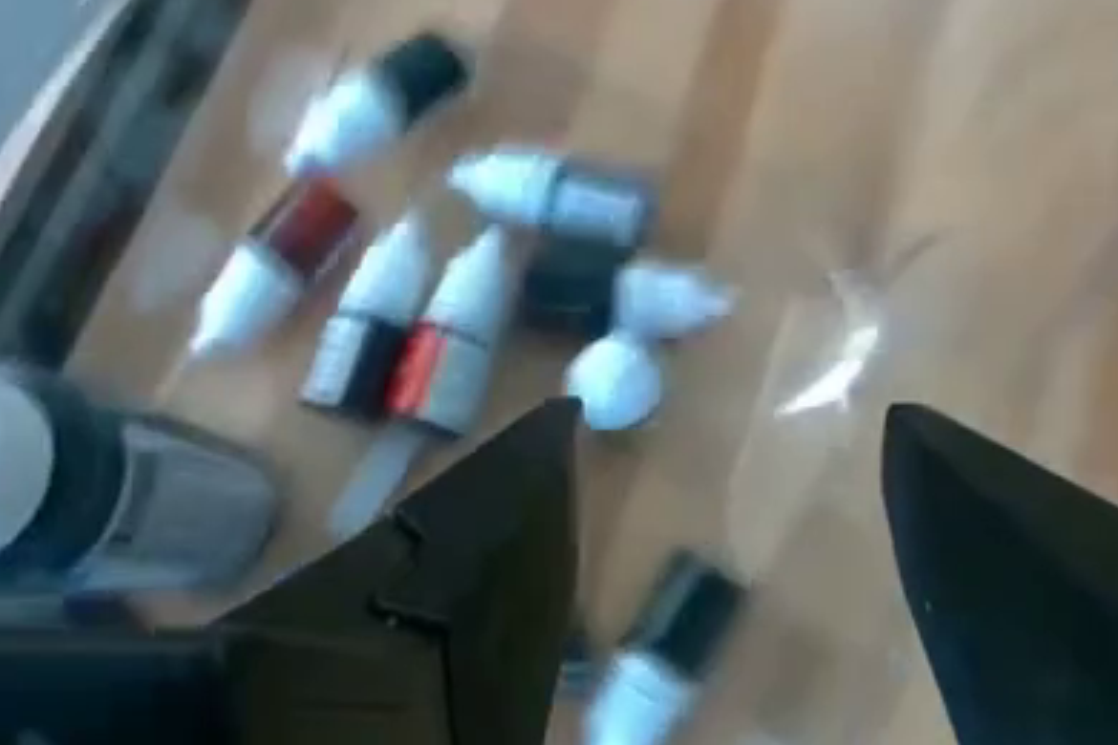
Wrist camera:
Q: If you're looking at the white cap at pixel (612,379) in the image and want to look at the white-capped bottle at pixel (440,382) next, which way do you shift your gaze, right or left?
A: Left
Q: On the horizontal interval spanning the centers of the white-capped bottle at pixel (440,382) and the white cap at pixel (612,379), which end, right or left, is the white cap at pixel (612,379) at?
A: Right
